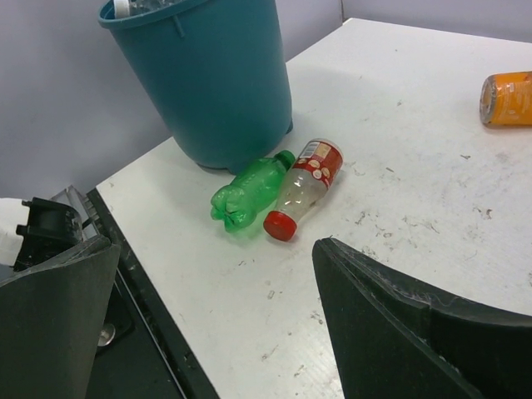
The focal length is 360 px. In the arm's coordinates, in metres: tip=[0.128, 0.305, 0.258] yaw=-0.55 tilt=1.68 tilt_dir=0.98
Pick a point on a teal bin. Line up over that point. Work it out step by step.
Teal bin: at (220, 83)
Spot straight below the gripper: below the picture
Offset right in the picture ≈ -0.026 m
Offset up in the picture ≈ 0.331 m
Picture right, in the arm's axes = (cos(yaw), sin(yaw)) = (cos(-0.55), sin(-0.55)) = (0.853, -0.523)
Picture up, in the arm's axes = (-sin(yaw), cos(yaw)) = (0.523, 0.853)
Move = offset right · picture right + offset up · picture up = -0.026 · (0.853, -0.523) + 0.331 · (0.523, 0.853) = (0.151, 0.296) m
Goal = tip + move = (0.128, 0.305) + (0.151, 0.296) = (0.279, 0.601) m
Length of the move = √(0.151² + 0.296²) = 0.332 m
Lined up before moving (within 0.02 m)? 0.332 ≥ 0.02, so no
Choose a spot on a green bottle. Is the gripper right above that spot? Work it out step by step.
Green bottle: at (250, 191)
Spot straight below the gripper: below the picture
Offset right in the picture ≈ -0.027 m
Offset up in the picture ≈ 0.258 m
Picture right, in the arm's axes = (cos(yaw), sin(yaw)) = (cos(-0.55), sin(-0.55)) = (0.853, -0.523)
Picture up, in the arm's axes = (-sin(yaw), cos(yaw)) = (0.523, 0.853)
Move = offset right · picture right + offset up · picture up = -0.027 · (0.853, -0.523) + 0.258 · (0.523, 0.853) = (0.112, 0.234) m
Goal = tip + move = (0.128, 0.305) + (0.112, 0.234) = (0.240, 0.539) m
Length of the move = √(0.112² + 0.234²) = 0.259 m
Lined up (within 0.02 m)? 0.259 ≥ 0.02, so no
